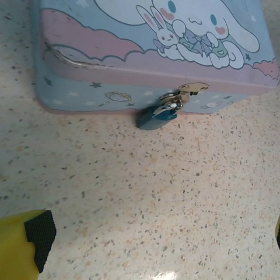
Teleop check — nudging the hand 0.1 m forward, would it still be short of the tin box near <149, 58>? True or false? False.
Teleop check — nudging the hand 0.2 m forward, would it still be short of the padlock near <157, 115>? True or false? False.
